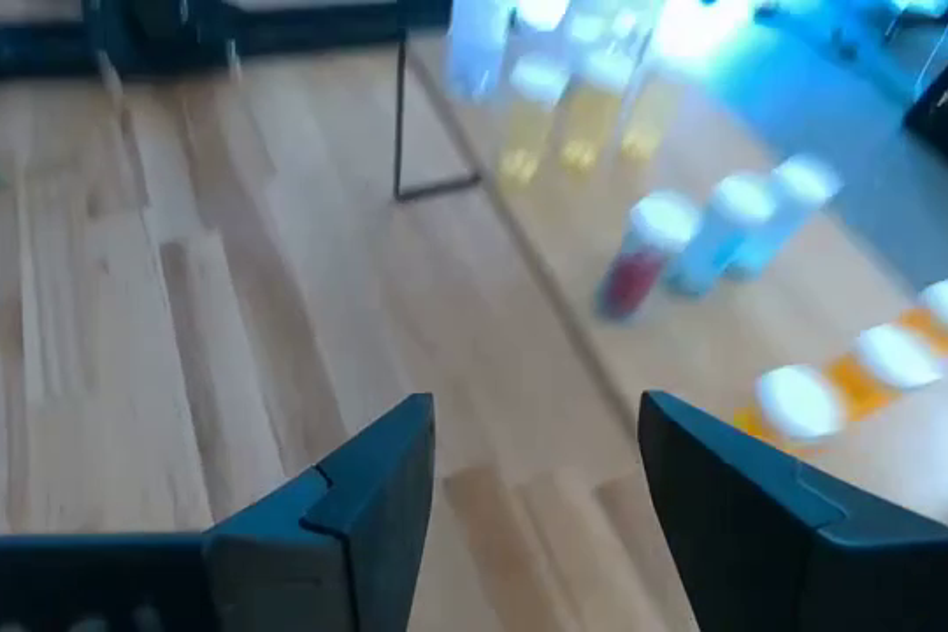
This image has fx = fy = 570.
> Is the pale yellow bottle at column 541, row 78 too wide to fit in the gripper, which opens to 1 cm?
Yep
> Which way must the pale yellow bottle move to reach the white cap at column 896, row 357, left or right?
Right
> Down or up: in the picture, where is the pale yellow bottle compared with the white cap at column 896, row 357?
Up
